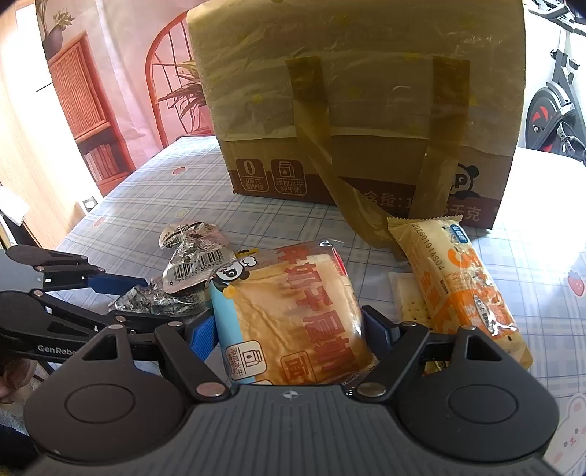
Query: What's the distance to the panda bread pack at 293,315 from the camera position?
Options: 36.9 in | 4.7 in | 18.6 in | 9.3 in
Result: 4.7 in
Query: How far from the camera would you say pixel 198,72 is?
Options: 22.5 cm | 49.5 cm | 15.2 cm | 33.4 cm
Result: 22.5 cm
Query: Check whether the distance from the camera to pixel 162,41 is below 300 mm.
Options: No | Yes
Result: No
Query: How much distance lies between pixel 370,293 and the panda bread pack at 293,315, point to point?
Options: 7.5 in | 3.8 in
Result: 3.8 in
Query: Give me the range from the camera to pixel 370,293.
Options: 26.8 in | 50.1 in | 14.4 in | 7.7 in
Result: 7.7 in
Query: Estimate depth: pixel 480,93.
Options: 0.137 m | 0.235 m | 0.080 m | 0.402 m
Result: 0.137 m
